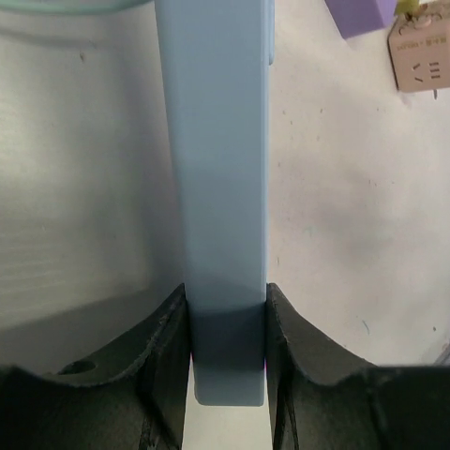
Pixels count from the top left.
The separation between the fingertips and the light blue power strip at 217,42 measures 9.1 cm.
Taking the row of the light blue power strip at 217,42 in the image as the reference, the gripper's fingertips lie below it.
